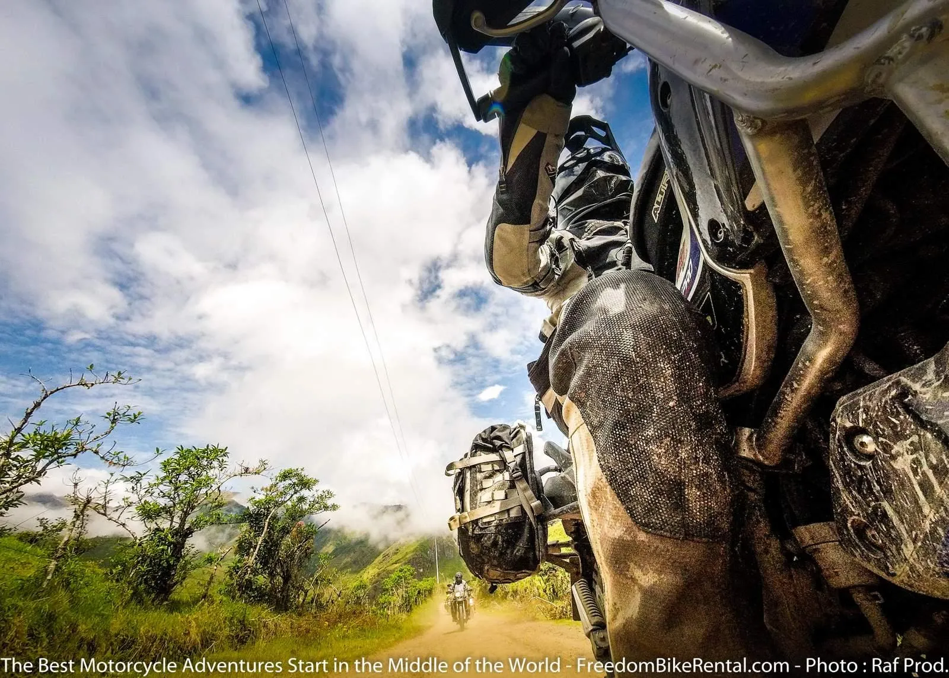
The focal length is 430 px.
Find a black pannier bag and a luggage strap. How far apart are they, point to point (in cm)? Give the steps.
Black pannier bag: at (498, 505), depth ~ 90.0 cm
Luggage strap: at (522, 483), depth ~ 90.7 cm
Gap in the image plane ~ 6.6 cm
Depth gap = 90.7 - 90.0 = 0.7 cm
Straight-line distance = sqrt(gap in the image plane**2 + depth gap**2) = sqrt(6.6**2 + 0.7**2) = 6.6 cm
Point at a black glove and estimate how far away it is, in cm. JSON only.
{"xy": [537, 67], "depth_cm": 68.8}
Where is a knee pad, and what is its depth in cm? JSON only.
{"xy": [647, 401], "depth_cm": 46.3}
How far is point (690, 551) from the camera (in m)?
0.44
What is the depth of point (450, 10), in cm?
61.0
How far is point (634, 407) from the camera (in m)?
0.47
